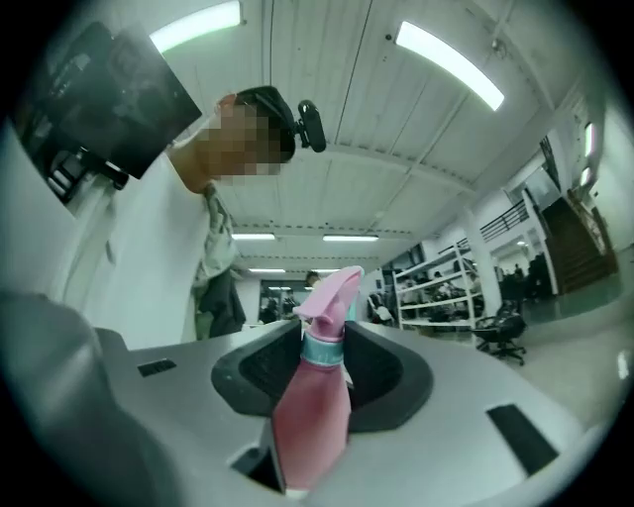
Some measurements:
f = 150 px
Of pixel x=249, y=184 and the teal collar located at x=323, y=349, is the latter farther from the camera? No.
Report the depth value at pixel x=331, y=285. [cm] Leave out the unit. 10.6
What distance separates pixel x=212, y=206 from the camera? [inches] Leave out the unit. 11.2
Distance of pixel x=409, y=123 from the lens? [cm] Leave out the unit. 120.0
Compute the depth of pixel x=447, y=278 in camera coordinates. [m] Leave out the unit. 2.240
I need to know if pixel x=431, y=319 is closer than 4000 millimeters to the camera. Yes.
